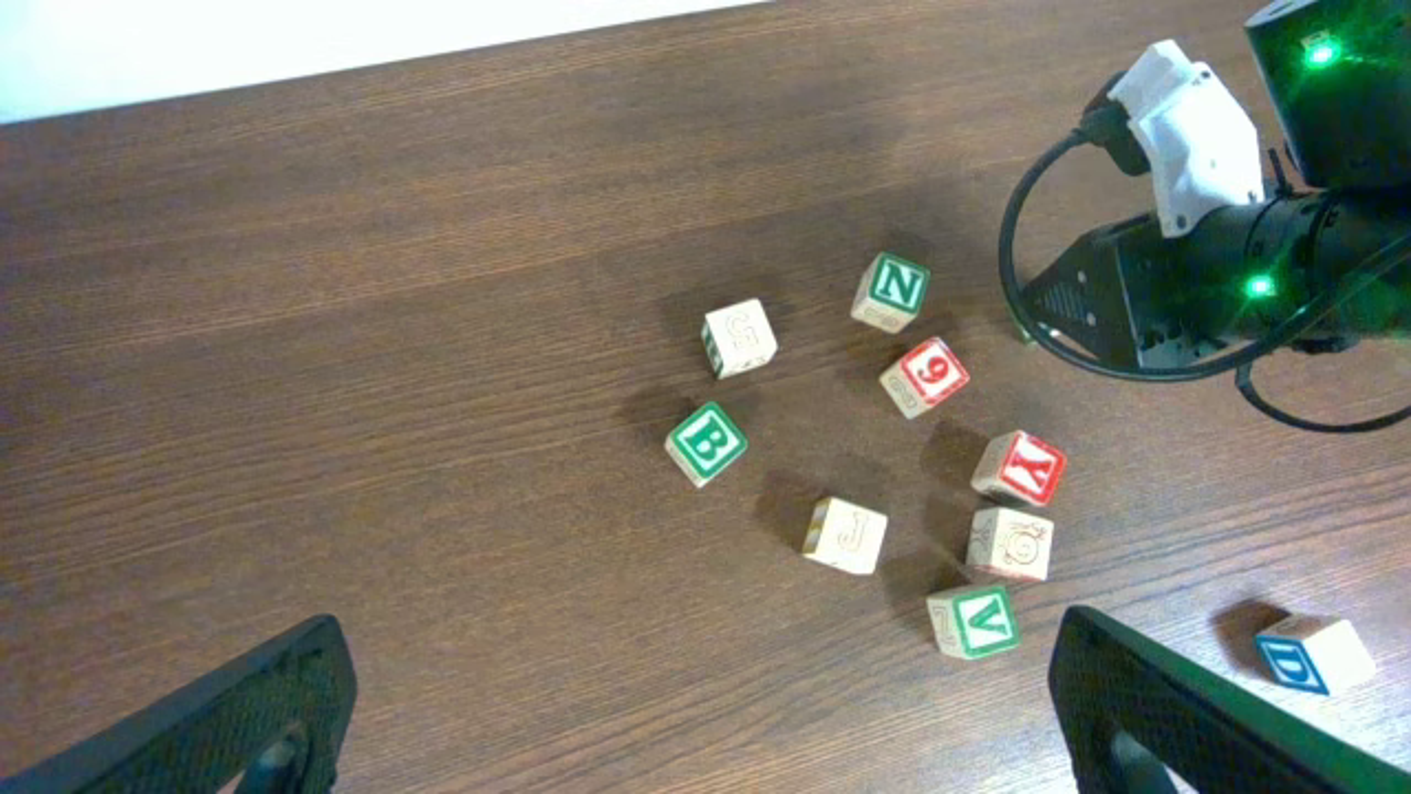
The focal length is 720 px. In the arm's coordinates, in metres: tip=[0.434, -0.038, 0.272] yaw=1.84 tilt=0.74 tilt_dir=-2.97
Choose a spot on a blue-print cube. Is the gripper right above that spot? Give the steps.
Blue-print cube: at (1312, 653)
Going straight down, the gripper lands at: (655, 612)
Offset right in the image ≈ 0.338 m
Offset up in the image ≈ -0.018 m
Image right, in the arm's axes = (cos(yaw), sin(yaw)) = (cos(1.84), sin(1.84)) = (-0.266, 0.964)
Image up, in the arm's axes = (-sin(yaw), cos(yaw)) = (-0.964, -0.266)
Move = offset right × image right + offset up × image up = 0.338 × (-0.266, 0.964) + (-0.018) × (-0.964, -0.266) = (-0.073, 0.331) m
Goal = tip + move = (0.434, -0.038) + (-0.073, 0.331) = (0.361, 0.293) m
Length of the move = √((-0.073)² + 0.331²) = 0.339 m
Lined up (within 0.02 m)? 0.339 ≥ 0.02, so no
